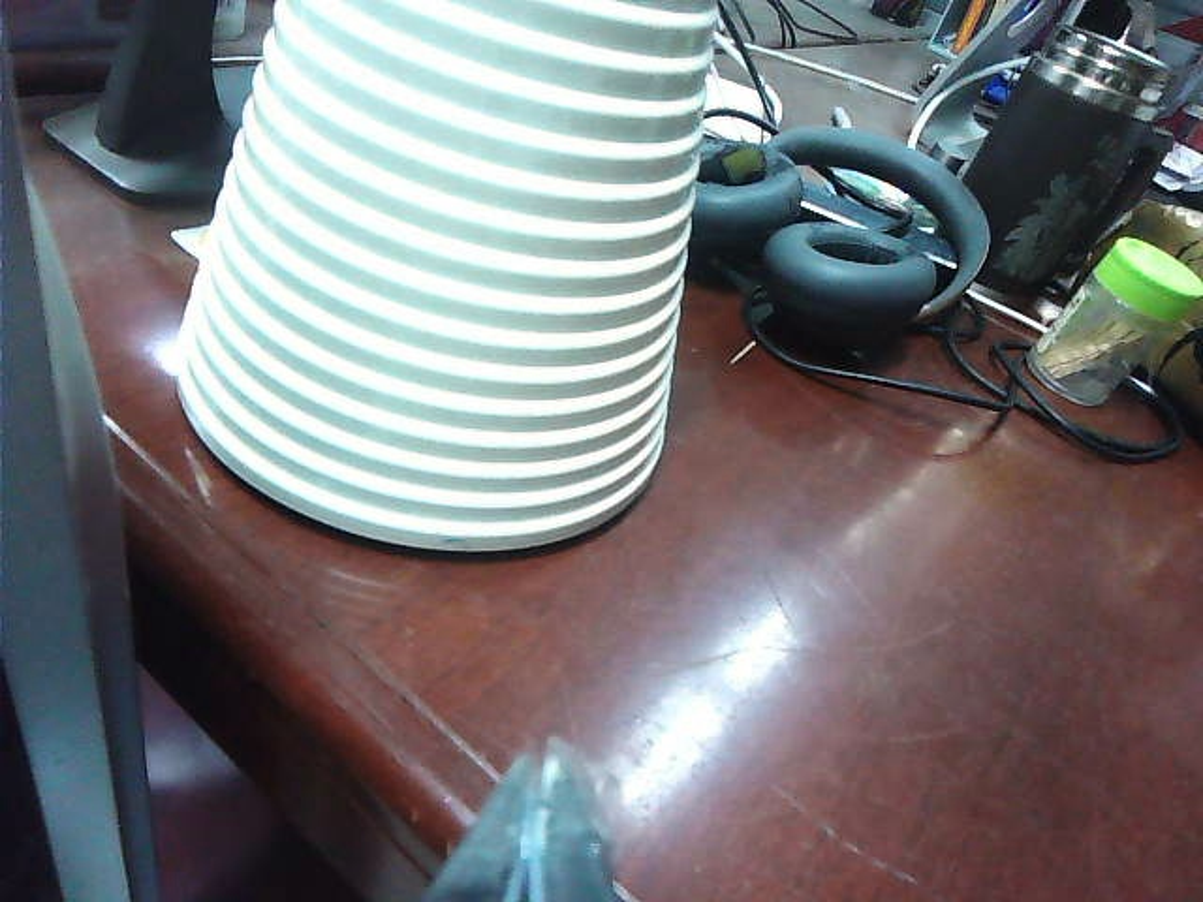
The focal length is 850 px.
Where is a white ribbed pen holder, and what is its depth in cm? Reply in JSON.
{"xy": [437, 301], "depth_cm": 21.7}
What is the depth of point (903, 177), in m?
0.547
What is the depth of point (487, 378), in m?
0.229
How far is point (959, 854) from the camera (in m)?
0.229
